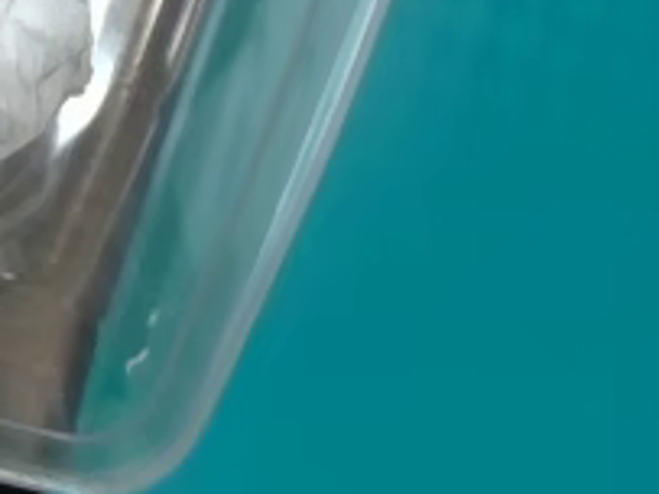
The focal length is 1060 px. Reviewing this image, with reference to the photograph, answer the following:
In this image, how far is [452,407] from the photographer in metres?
0.34

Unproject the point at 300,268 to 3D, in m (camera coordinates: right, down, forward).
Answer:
(-0.010, 0.006, 0.311)

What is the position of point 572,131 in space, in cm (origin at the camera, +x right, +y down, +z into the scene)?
(7.4, -3.6, 33.7)

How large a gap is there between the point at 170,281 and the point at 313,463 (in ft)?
0.27

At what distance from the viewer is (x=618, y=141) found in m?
0.34

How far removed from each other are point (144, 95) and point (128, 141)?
1.3 centimetres

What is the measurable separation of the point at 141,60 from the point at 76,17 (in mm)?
33

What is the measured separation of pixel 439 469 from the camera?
1.135ft

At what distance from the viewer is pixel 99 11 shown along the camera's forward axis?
267 mm

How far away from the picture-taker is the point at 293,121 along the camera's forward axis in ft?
0.63

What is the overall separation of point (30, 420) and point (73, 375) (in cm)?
1.7

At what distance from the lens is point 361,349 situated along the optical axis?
1.068 feet

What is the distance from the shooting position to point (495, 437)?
351 mm

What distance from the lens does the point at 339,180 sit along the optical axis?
310 millimetres

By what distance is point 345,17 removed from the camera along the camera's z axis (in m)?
0.19

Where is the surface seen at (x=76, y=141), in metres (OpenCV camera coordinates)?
(-0.068, -0.028, 0.274)
